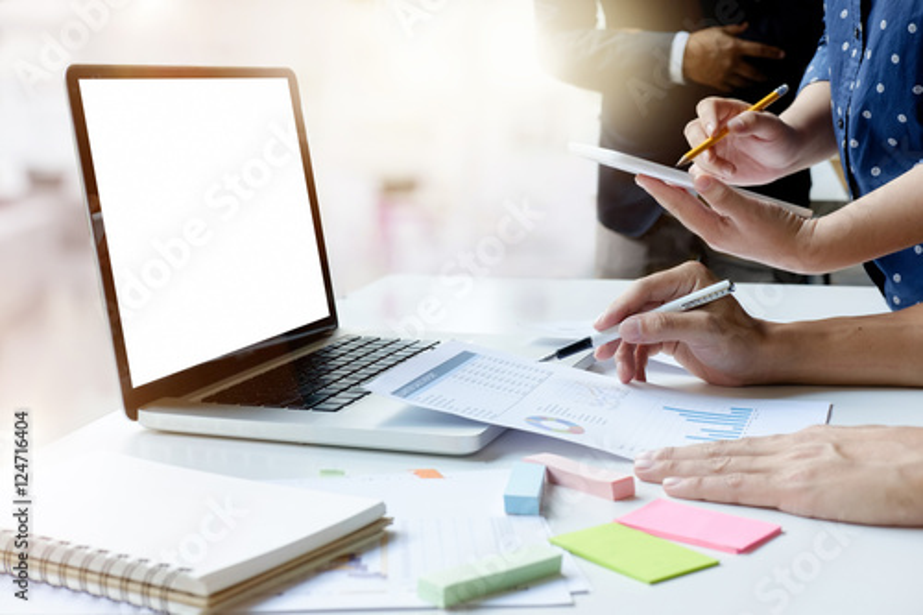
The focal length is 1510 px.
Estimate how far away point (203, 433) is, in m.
0.90
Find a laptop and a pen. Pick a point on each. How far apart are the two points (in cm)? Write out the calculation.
Laptop: at (229, 265), depth ≈ 99.0 cm
Pen: at (665, 307), depth ≈ 97.5 cm
Gap across the image ≈ 28.5 cm
Depth gap = 99.0 − 97.5 = 1.5 cm
Straight-line distance = √(gap across the image² + depth gap²) = √(28.5² + 1.5²) = 28.5 cm
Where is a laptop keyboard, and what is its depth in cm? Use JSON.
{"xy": [323, 375], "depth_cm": 97.1}
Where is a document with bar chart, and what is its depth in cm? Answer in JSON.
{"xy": [582, 401], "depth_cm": 92.1}
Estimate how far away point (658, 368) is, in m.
1.03
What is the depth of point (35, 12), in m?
1.23
